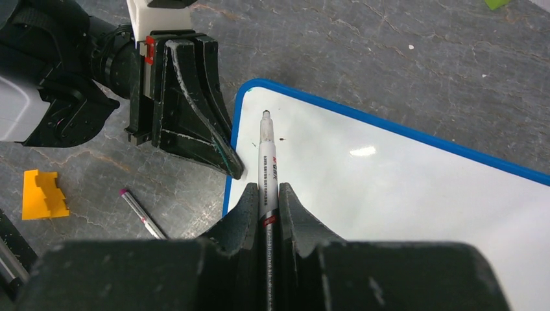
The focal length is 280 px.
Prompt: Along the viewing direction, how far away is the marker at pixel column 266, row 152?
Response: It's 15.3 cm away.

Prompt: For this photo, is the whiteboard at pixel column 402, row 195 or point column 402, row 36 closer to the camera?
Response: The whiteboard at pixel column 402, row 195 is closest.

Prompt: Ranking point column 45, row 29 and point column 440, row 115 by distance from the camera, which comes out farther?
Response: That would be point column 440, row 115.

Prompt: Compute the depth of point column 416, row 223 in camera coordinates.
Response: Roughly 21.4 cm from the viewpoint.

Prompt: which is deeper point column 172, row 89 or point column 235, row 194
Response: It would be point column 235, row 194.

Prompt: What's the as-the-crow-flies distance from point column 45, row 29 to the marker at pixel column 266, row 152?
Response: My estimate is 19.2 cm.

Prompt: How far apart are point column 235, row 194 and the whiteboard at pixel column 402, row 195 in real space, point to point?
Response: Roughly 14.6 cm.

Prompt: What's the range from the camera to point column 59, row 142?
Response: Looks like 27.1 cm.

